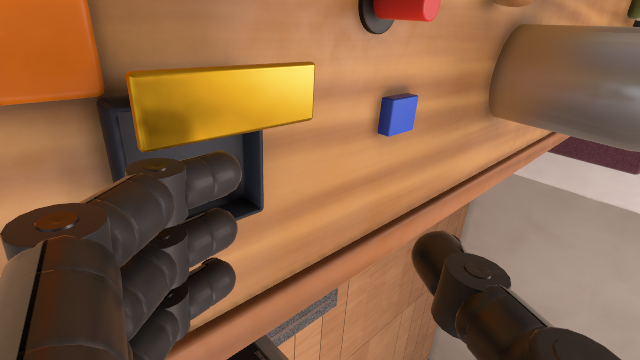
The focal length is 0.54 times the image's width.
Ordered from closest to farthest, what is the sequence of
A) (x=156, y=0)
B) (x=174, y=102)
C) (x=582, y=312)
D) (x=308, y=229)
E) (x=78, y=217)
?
(x=78, y=217) → (x=174, y=102) → (x=156, y=0) → (x=308, y=229) → (x=582, y=312)

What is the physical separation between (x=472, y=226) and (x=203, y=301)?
11.739 ft

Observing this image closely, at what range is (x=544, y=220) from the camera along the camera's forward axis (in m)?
2.88

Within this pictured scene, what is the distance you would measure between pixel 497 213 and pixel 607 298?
38.36 inches

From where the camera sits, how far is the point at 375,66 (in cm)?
29.1

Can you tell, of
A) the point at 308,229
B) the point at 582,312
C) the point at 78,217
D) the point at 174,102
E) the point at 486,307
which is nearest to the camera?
the point at 78,217

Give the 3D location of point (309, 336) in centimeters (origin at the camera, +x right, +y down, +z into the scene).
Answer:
(-6.3, 94.6, 212.6)

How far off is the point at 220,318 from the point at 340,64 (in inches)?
8.26

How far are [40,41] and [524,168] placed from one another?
2.29 meters

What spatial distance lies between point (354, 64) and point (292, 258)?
0.550 feet

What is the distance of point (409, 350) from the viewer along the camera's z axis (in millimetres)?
3590

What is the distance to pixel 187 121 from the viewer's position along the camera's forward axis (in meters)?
0.13

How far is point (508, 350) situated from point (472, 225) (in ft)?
11.73

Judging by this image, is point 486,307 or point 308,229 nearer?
point 486,307

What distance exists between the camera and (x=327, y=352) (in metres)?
2.36

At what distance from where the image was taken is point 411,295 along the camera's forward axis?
3.09 metres

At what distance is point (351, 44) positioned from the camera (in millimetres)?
264

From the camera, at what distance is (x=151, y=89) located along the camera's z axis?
0.386 ft

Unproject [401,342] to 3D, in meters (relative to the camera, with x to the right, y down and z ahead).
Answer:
(0.772, 1.540, 3.333)

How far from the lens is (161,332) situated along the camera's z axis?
10.8 cm

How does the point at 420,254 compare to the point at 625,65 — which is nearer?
the point at 420,254

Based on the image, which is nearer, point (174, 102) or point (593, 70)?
point (174, 102)

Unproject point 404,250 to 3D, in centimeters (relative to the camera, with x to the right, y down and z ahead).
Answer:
(63.8, 53.2, 265.6)
